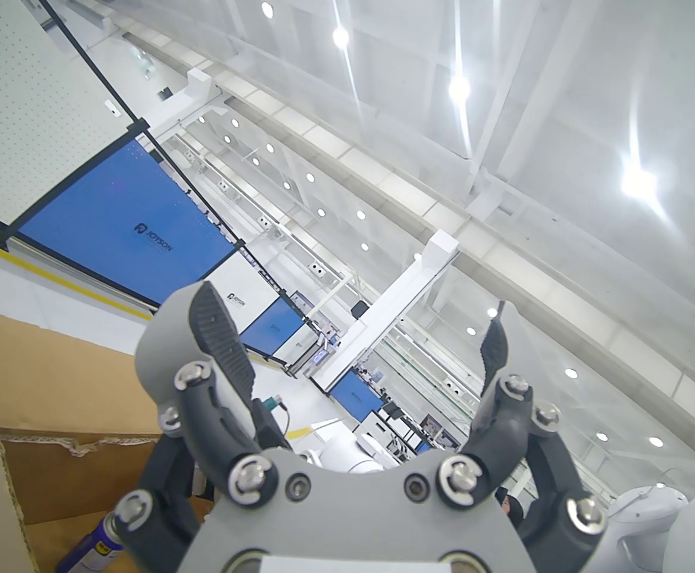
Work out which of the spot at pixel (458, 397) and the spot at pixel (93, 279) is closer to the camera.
The spot at pixel (93, 279)
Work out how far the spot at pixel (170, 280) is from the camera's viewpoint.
2.76 m
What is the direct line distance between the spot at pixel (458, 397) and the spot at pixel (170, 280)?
9.69 m
